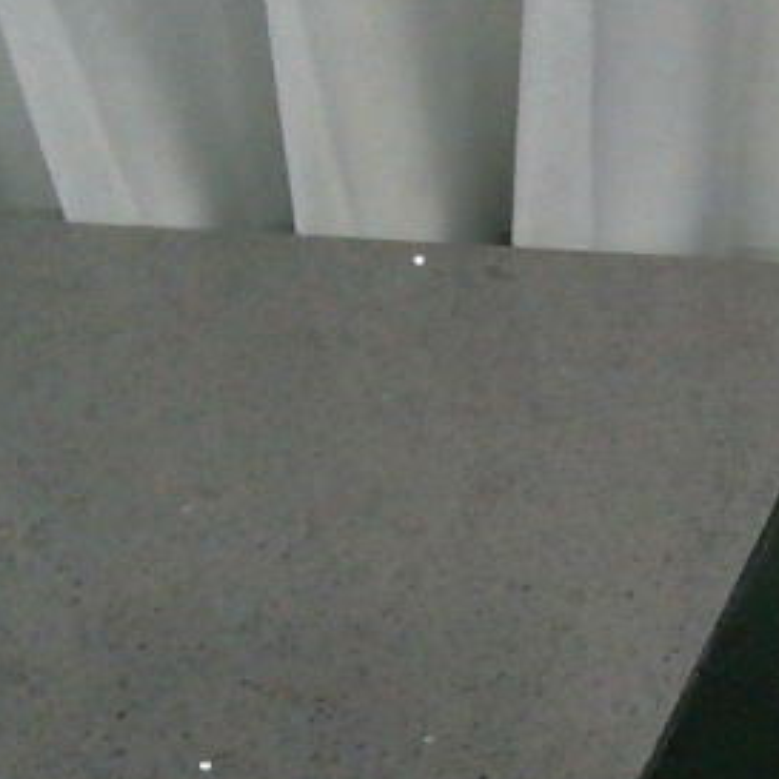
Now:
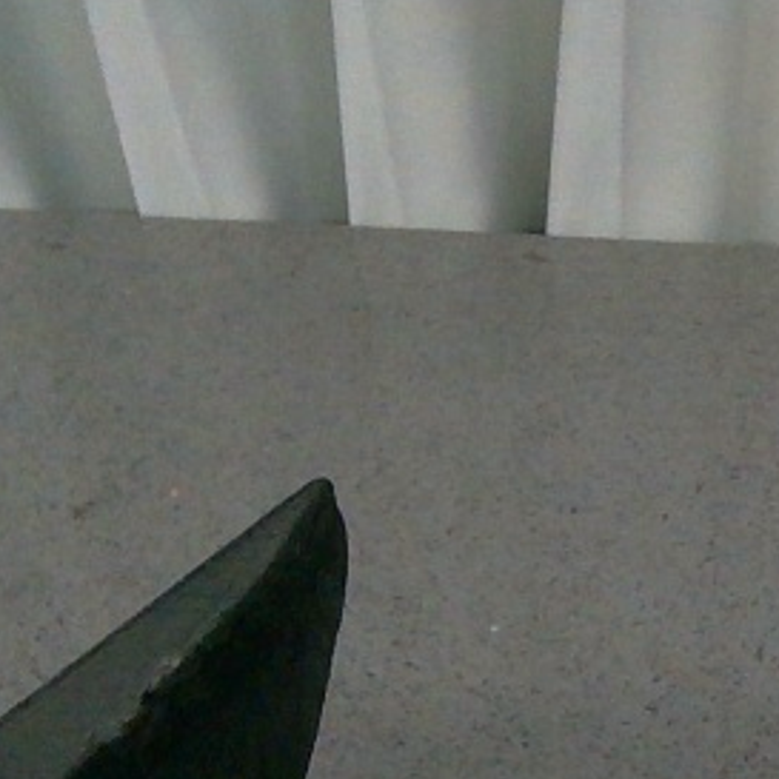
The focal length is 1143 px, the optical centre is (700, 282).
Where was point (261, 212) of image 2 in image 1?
[198, 218]
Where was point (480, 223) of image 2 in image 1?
[439, 232]
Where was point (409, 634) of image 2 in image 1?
[330, 748]
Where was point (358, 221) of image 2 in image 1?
[304, 229]
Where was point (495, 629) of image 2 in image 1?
[429, 741]
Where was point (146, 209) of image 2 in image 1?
[72, 215]
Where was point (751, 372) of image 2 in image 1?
[732, 413]
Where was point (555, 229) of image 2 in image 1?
[520, 240]
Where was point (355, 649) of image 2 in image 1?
[267, 767]
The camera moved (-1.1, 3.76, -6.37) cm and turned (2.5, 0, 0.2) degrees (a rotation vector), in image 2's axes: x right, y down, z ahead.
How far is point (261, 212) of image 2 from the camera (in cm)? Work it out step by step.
Same point in image 1: (198, 218)
Lens distortion: small
Without the rotation = (198, 218) rotated by (-2.5, 0, -0.2) degrees = (199, 270)
Parallax in x = 199 - 261 = -62 px
Pixels from centre = 199 - 700 = -501 px
Depth = (focal length * move right - pixels from centre * move ahead) / parallax = (1143 * (-1.1) - (-501) * (-6.37)) / (-62) = (-1257.3 - 3191.37) / (-62) = -4448.67 / (-62) = 71.8 cm
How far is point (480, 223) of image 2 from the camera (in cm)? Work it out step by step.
Same point in image 1: (439, 232)
Lens distortion: small
Without the rotation = (439, 232) rotated by (-2.5, 0, -0.2) degrees = (439, 283)
Parallax in y = 283 - 223 = 60 px
Pixels from centre = 283 - 282 = 1 px
Depth = (focal length * move down - pixels from centre * move ahead) / parallax = (1143 * 3.76 - 1 * (-6.37)) / 60 = (4297.68 - (-6.37)) / 60 = 4304.05 / 60 = 71.7 cm
